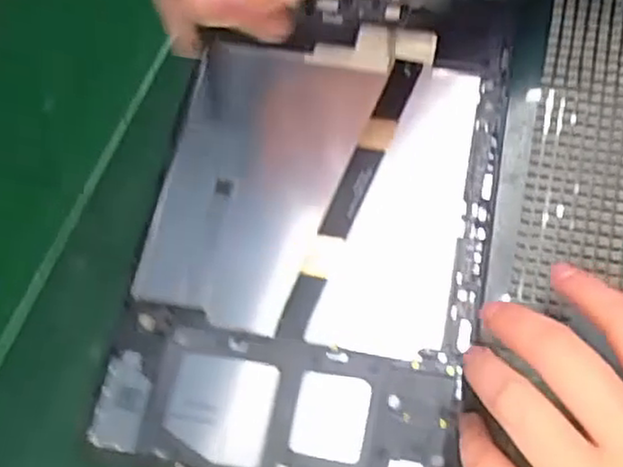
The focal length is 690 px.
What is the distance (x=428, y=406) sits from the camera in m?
0.27

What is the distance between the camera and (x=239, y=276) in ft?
0.99

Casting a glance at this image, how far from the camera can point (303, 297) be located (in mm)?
295

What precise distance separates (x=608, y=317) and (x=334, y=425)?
11.3 centimetres

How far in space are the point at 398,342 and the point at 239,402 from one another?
0.07 m

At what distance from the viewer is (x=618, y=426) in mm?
205

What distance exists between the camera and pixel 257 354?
288 mm

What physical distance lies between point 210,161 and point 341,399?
123 millimetres

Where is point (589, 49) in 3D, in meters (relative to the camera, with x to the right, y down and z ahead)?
(0.133, -0.088, 0.324)

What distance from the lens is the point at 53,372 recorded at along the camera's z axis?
12.29 inches

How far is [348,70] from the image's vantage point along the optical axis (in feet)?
1.09

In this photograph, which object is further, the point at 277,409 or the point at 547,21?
the point at 547,21

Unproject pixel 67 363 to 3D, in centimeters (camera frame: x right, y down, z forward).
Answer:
(-10.4, 5.7, 31.2)

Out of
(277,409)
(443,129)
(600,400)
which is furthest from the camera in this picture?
(443,129)

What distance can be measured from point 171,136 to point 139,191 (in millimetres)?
29

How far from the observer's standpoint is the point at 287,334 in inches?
11.41

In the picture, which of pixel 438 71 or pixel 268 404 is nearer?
pixel 268 404

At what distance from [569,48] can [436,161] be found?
0.298ft

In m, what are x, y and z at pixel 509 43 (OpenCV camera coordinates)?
(0.095, -0.092, 0.329)

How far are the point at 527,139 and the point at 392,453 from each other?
0.513ft

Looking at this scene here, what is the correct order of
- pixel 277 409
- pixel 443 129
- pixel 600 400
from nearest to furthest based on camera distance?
pixel 600 400 < pixel 277 409 < pixel 443 129

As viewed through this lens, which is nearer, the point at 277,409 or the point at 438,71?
the point at 277,409

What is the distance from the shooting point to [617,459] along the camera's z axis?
202 millimetres
